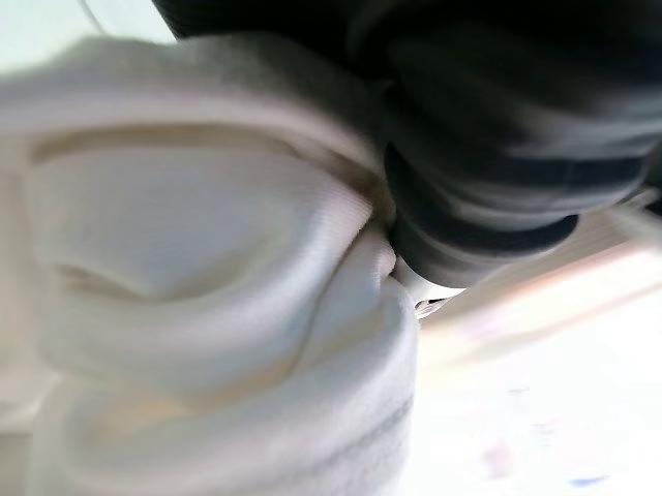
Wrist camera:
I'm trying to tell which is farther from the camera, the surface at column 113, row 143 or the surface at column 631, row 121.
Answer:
the surface at column 113, row 143
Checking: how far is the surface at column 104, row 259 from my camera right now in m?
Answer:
about 0.077 m
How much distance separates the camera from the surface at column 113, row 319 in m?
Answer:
about 0.078 m
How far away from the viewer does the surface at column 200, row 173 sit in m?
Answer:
about 0.077 m
